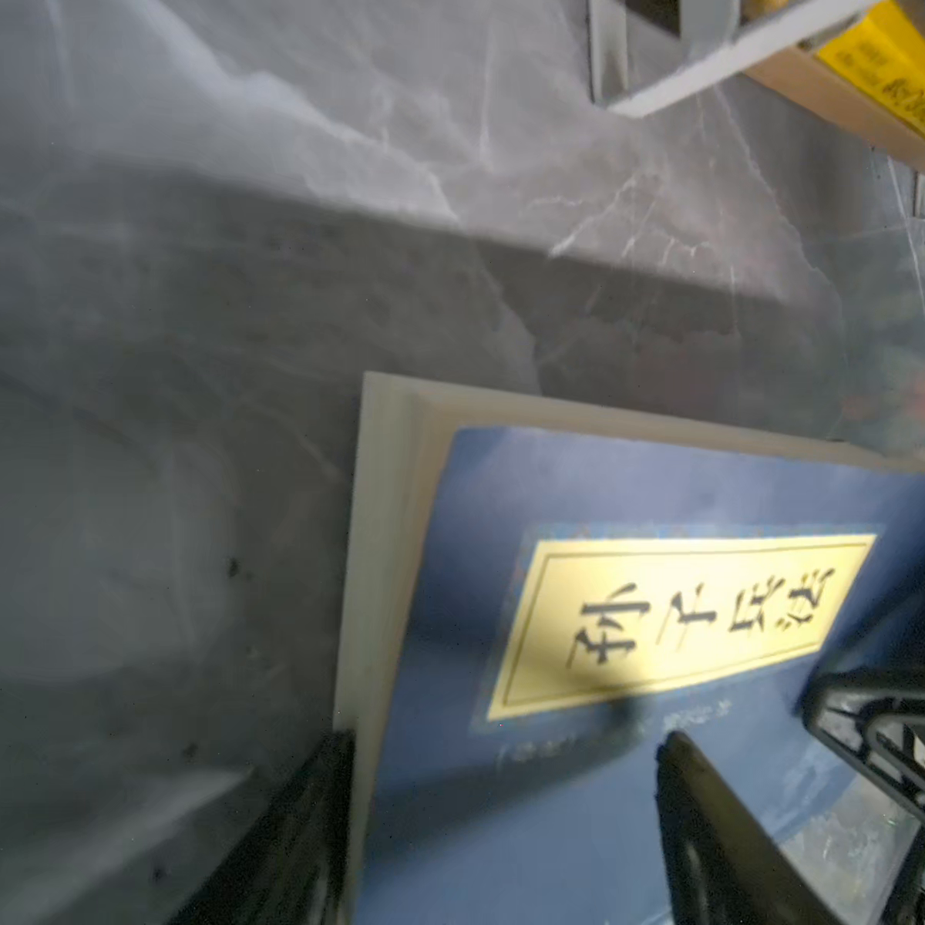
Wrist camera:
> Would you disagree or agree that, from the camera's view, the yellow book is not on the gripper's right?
disagree
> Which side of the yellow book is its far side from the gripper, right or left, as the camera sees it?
right
